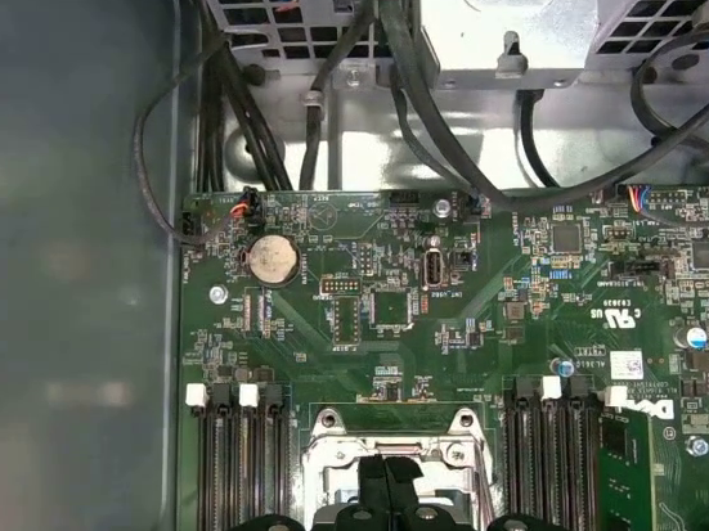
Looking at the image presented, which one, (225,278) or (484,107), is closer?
(225,278)

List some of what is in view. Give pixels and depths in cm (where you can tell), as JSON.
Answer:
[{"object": "case wall", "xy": [62, 292], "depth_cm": 13.7}, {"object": "cables", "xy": [313, 122]}]

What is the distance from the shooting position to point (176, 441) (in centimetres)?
20.7

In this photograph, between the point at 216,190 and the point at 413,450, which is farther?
the point at 216,190

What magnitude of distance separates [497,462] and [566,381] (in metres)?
0.043

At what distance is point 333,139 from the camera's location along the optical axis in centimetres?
23.8

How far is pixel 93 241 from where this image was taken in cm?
15.4

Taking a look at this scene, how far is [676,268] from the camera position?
0.211m

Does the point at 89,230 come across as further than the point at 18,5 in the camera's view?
Yes

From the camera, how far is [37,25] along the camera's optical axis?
0.131 meters

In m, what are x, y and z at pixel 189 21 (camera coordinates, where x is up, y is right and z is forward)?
(0.109, -0.073, 0.229)

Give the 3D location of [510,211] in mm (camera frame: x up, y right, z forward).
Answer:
(23, 66, 216)

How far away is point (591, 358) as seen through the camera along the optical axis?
0.207 meters

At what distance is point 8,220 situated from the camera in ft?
0.380

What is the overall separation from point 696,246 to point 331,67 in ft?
0.572

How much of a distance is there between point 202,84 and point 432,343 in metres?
0.159

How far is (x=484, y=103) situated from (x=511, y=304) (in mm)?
95

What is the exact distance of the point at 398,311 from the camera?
21.2cm
